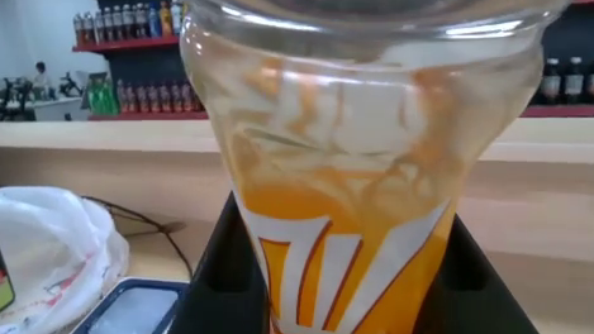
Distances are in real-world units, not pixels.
point-to-point distance the point at (119,146)–the point at (507,149) - 0.518 m.
camera-to-point at (219,320) distance - 0.072 m.
distance between the point at (541,114) and the point at (169,141) - 1.516 m.
depth at the point at (541,114) - 1.591 m.
